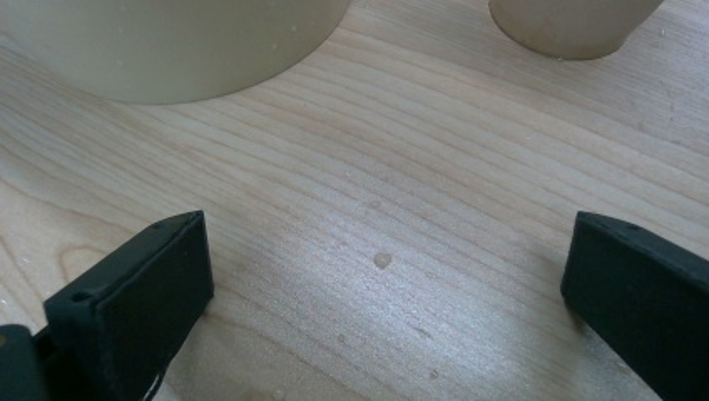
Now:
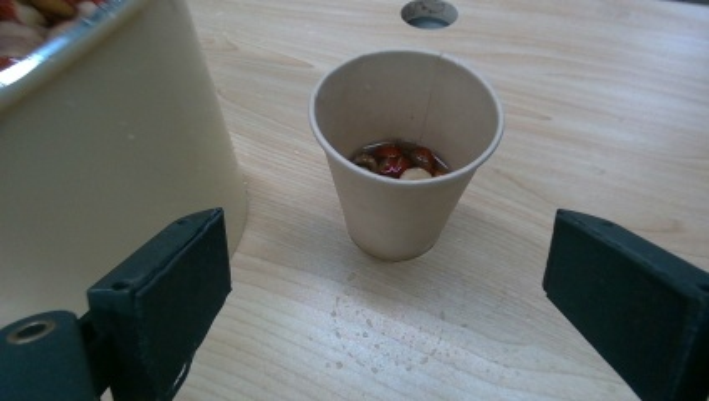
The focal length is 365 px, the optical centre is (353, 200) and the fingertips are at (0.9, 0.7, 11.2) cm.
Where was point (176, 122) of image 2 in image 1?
out of view
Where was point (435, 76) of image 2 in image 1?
out of view
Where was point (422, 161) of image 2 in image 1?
out of view
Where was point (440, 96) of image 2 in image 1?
out of view
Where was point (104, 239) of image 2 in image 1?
out of view
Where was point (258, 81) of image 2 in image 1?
out of view
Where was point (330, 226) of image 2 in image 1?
[469, 13]
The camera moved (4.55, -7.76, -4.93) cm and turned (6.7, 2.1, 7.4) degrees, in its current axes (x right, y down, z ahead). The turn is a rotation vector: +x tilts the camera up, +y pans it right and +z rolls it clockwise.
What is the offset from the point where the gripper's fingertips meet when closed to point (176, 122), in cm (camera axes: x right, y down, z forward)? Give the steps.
Match in image 1: out of view, so can't triangulate
Depth by eye ≈ 13.2 cm
Right of the camera = (x - centre x) × depth / focal length = (176 - 353) × 13.2 / 365 = -6.4 cm
Down from the camera = (y - centre y) × depth / focal length = (122 - 200) × 13.2 / 365 = -2.8 cm
Offset = (right, down, depth) - fingertips = (-6.4, -2.8, 13.2) - (0.9, 0.7, 11.2) = (-7.3, -3.5, 2.0) cm
Between the fingers? no
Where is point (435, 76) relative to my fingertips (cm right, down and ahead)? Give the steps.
Match in image 1: out of view, so can't triangulate
Depth by eye ≈ 16.1 cm
Right of the camera = (x - centre x) × depth / focal length = (435 - 353) × 16.1 / 365 = 3.6 cm
Down from the camera = (y - centre y) × depth / focal length = (76 - 200) × 16.1 / 365 = -5.5 cm
Offset = (right, down, depth) - fingertips = (3.6, -5.5, 16.1) - (0.9, 0.7, 11.2) = (2.7, -6.2, 4.9) cm
Between the fingers? no
